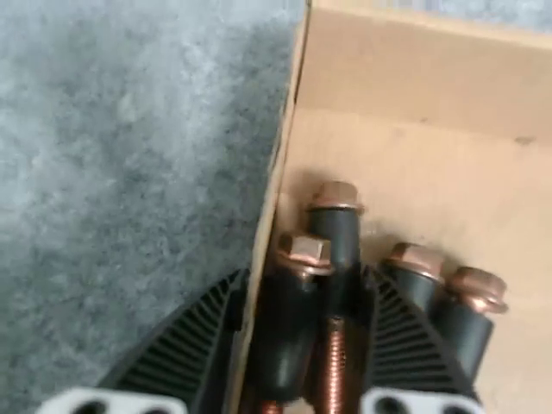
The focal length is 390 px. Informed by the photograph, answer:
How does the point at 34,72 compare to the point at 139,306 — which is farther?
the point at 34,72

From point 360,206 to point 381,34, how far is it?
2.09 inches

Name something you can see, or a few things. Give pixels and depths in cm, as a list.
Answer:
- open brown cardboard box (414, 69): 12.1 cm

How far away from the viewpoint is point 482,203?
148mm

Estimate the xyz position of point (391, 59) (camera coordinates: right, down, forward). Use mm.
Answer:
(32, -45, 119)

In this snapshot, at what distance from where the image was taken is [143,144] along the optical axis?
147 millimetres

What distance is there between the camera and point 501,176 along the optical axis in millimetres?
151

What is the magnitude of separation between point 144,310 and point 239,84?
0.092 metres

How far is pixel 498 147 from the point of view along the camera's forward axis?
0.506ft

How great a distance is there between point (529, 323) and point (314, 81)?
113 mm

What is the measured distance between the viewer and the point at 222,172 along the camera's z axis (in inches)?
5.76

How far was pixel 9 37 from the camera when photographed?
156 mm

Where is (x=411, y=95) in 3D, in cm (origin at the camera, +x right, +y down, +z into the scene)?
(4.3, -3.9, 13.5)

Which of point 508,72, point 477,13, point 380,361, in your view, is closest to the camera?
point 380,361

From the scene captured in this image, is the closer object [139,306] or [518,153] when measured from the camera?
[139,306]

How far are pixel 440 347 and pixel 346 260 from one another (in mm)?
40

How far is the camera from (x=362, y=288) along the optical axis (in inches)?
4.60

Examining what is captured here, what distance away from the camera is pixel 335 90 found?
0.454 ft
